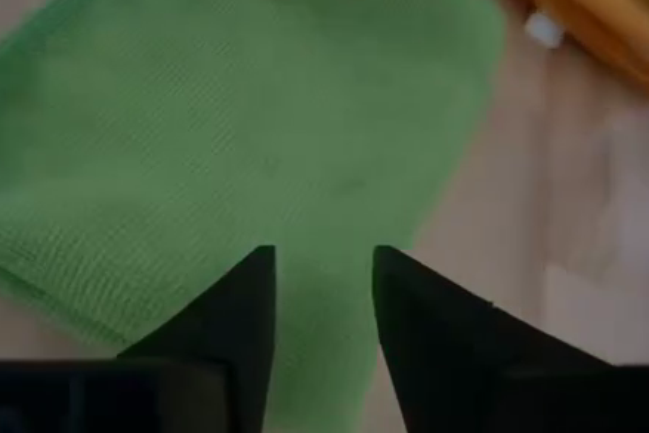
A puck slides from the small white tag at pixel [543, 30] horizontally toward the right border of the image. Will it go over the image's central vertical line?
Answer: no
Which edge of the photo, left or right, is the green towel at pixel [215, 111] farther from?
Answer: right
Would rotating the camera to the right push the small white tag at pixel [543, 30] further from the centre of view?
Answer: no
